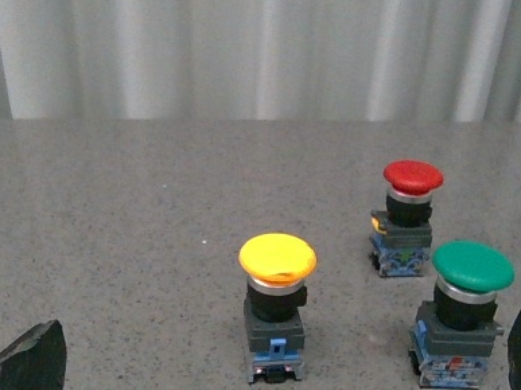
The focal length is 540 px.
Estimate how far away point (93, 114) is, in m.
0.675
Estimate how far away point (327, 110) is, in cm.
67.3
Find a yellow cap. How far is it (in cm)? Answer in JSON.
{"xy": [275, 258], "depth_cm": 26.9}
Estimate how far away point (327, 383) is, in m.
0.290
